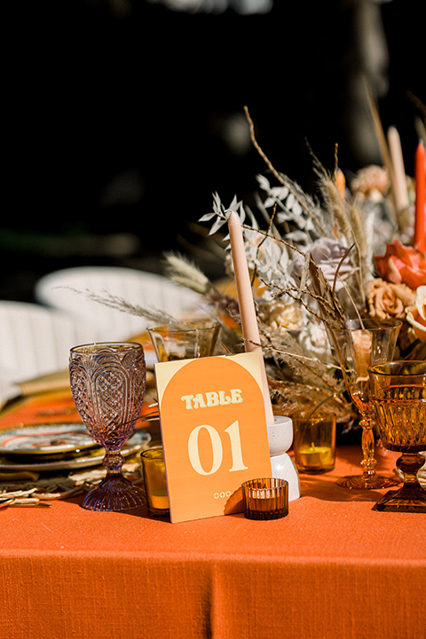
length (the cream taper candle located at <248, 303>): 0.2 m
longest side of the purple cut-glass goblet located at <110, 414>: 0.2 m
which bigger the glass stemware located at <355, 374> vs the white ceramic candle holder located at <281, 454>: The glass stemware
the orange place card located at <211, 432> span across: 0.1 m
